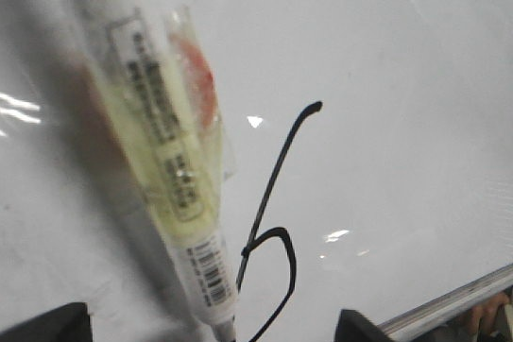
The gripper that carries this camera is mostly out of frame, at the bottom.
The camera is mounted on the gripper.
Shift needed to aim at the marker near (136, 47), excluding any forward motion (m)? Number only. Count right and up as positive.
[-0.017, 0.068]
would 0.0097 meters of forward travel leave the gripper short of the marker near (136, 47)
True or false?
true
